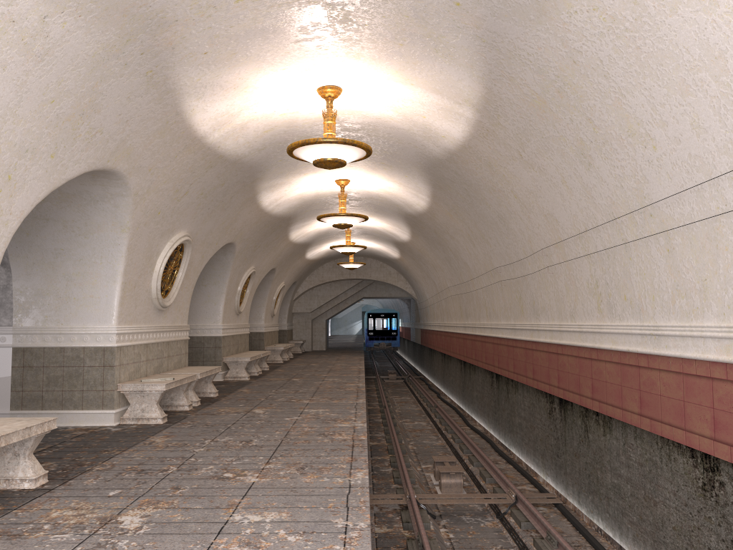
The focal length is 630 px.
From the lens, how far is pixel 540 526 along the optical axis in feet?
22.0

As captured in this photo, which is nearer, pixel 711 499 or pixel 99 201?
pixel 711 499

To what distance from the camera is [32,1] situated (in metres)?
4.10

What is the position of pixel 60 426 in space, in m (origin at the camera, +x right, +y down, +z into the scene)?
(-3.77, 1.86, 7.82)

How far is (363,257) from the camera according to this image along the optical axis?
2668cm

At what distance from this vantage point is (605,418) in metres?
6.78

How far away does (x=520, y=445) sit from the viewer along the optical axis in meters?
10.5

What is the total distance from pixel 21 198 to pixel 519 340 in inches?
290

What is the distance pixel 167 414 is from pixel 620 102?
22.9ft

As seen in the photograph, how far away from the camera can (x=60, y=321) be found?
7963 millimetres

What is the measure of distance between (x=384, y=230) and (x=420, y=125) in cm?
979

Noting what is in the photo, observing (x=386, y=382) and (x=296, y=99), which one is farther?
(x=386, y=382)

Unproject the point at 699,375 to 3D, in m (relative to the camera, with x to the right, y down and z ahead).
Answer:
(2.47, 0.75, 4.70)

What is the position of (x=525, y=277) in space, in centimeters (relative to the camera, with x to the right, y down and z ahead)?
(233, 4, 935)

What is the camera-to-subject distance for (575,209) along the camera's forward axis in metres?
6.57

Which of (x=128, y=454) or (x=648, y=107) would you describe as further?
(x=128, y=454)

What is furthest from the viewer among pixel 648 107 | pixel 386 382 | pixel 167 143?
pixel 386 382

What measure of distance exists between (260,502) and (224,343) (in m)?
10.0

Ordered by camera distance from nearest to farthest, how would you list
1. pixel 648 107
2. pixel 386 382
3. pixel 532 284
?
pixel 648 107 < pixel 532 284 < pixel 386 382

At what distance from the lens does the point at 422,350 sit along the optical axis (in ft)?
90.4

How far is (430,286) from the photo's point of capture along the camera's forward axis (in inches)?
815

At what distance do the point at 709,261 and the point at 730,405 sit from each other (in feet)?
3.26

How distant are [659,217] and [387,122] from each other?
439 cm
